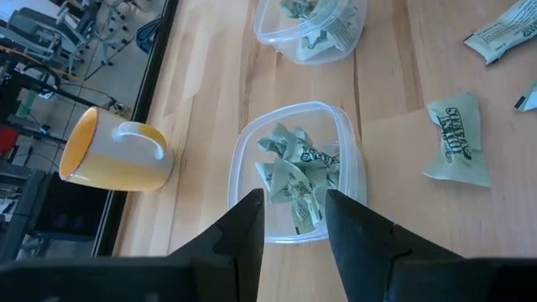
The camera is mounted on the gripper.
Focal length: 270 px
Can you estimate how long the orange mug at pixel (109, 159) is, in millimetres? 122
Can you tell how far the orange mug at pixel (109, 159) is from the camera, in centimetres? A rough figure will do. 28
